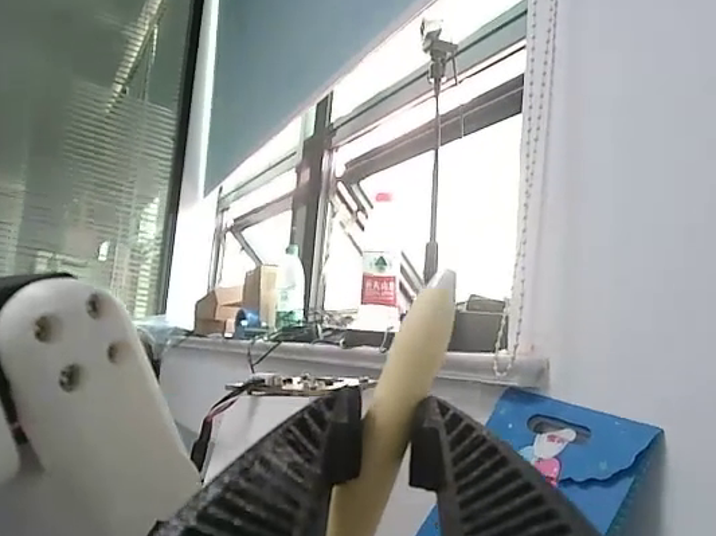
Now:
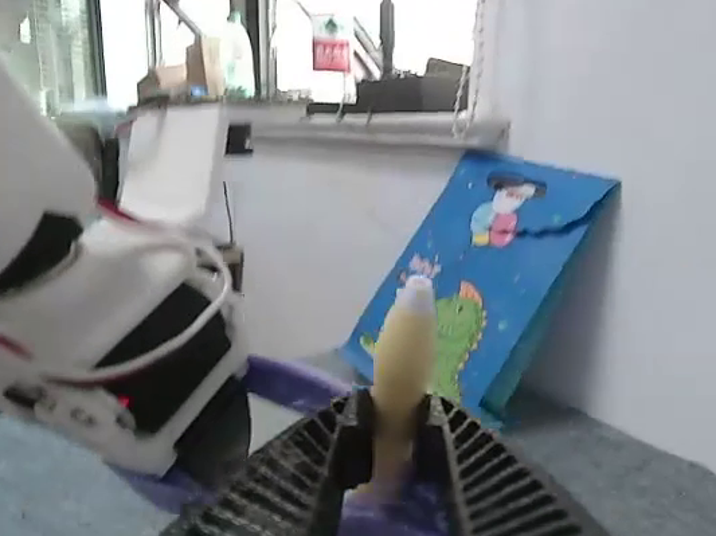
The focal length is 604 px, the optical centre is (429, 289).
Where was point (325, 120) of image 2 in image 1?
[370, 350]
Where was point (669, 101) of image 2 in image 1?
[706, 357]
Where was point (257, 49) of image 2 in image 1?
[309, 278]
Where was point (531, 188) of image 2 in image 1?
[572, 433]
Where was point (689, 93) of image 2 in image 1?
out of view
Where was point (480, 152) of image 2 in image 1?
[520, 392]
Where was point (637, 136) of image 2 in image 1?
[678, 388]
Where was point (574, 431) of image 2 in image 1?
out of view
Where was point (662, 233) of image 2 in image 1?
[715, 490]
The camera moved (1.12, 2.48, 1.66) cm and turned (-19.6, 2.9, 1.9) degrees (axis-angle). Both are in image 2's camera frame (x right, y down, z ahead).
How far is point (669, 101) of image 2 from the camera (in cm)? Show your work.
Match in image 1: (706, 357)
Lens distortion: small
Without the rotation = (706, 357) rotated by (19.6, -2.9, -1.9) degrees = (674, 139)
Disparity in y = 139 - 101 = 38 px
Pixels from centre = 139 - 289 = -150 px
Depth = (focal length × move down - pixels from centre × move ahead) / disparity = (604 × 2.48 - (-150) × 1.66) / 38 = (1497.92 - (-249)) / 38 = 1746.92 / 38 = 46.0 cm
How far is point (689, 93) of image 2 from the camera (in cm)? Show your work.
Match in image 1: out of view, so can't triangulate
Depth by eye ≈ 45.7 cm
